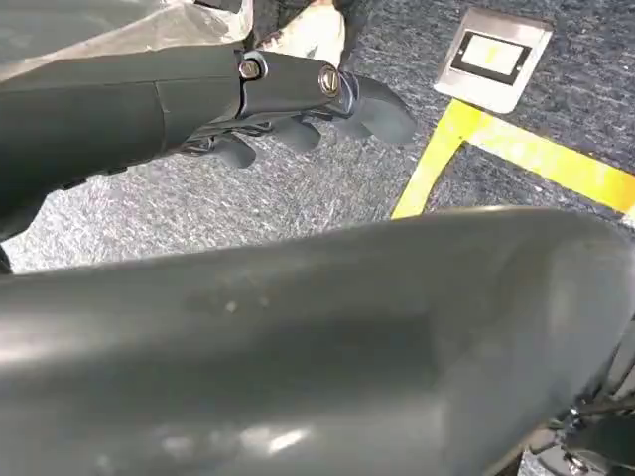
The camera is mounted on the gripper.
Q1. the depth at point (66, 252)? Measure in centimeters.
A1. 107.3 centimeters.

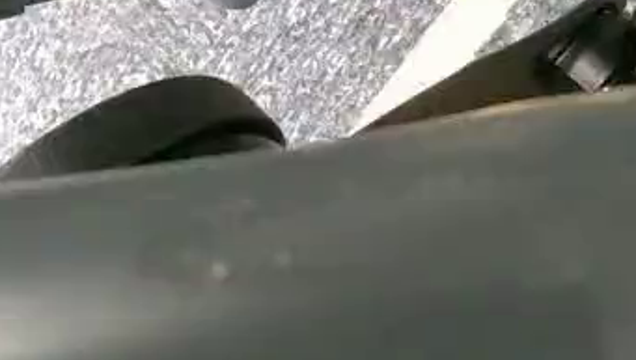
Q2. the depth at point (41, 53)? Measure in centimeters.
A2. 91.0 centimeters.

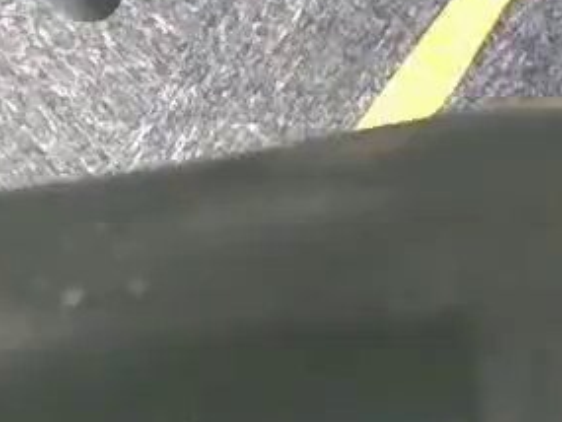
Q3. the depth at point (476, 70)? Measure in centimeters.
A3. 62.4 centimeters.

